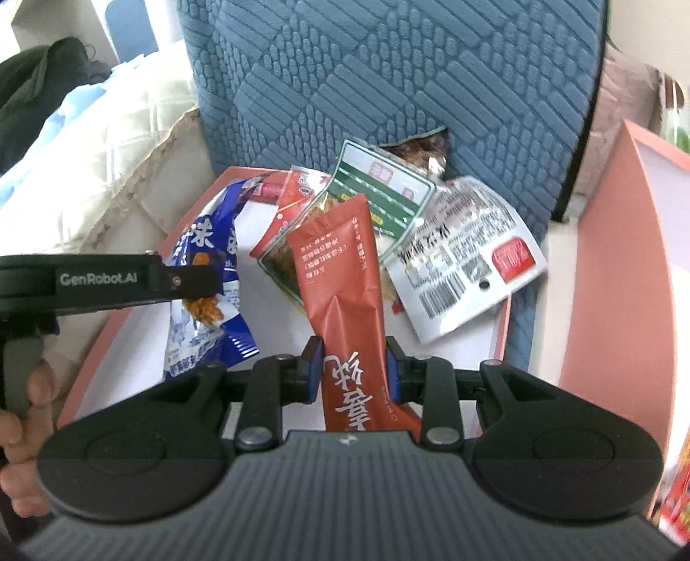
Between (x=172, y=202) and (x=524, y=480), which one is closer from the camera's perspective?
(x=524, y=480)

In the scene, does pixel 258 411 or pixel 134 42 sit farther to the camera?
pixel 134 42

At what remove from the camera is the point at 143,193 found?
244mm

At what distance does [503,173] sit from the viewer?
0.223m

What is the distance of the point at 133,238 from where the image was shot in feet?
0.810

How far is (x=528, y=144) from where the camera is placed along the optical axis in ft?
0.633

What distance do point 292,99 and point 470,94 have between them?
0.148m

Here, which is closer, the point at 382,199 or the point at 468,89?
the point at 468,89

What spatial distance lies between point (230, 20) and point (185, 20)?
55 mm

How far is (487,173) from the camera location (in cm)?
23.2

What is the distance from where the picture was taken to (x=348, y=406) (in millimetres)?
117

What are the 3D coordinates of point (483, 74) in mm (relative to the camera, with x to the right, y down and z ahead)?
(89, -130, 175)

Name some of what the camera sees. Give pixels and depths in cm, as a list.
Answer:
- barcode (443, 296): 21.1 cm

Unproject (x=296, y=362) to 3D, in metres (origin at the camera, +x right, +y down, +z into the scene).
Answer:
(-0.017, 0.029, 0.096)

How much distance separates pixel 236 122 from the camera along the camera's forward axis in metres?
0.285

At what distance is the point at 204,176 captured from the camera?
320 mm

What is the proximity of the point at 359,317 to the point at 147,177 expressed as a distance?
0.806ft

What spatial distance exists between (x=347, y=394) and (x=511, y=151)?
0.200 meters
